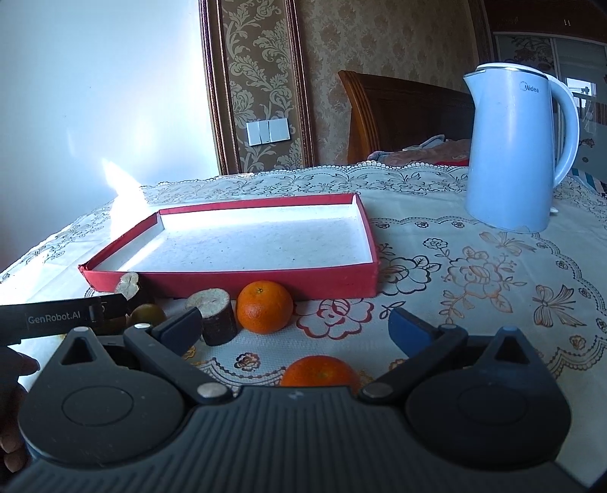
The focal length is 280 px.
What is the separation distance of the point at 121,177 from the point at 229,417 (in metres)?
1.03

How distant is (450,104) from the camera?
5.289 feet

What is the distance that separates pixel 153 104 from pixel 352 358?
100.1 centimetres

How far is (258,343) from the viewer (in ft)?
0.65

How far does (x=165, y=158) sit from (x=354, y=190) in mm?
729

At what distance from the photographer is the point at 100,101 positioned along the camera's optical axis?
71.3 centimetres

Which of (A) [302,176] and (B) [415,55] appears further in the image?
(B) [415,55]

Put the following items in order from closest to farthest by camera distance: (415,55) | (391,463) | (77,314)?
(391,463), (77,314), (415,55)

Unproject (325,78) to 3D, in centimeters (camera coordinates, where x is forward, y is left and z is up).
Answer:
(112.4, -13.5, 73.1)

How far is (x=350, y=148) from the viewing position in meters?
1.27

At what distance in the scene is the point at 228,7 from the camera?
2.469 feet

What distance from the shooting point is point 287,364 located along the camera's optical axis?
0.18 meters

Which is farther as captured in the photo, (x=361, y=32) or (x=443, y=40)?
(x=443, y=40)

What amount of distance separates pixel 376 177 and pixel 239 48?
0.73 m

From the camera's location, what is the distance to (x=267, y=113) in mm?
992

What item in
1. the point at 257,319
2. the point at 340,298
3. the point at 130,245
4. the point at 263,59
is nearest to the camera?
the point at 257,319

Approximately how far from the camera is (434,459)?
34 millimetres

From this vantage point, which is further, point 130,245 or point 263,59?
point 263,59

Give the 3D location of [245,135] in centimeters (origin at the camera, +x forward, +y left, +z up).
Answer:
(97.4, 18.2, 38.6)

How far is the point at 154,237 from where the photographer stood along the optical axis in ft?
1.31

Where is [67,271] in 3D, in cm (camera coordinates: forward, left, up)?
(32.7, 34.8, -4.7)

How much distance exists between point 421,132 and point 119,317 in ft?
5.37

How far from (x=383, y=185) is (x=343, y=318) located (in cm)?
37.8
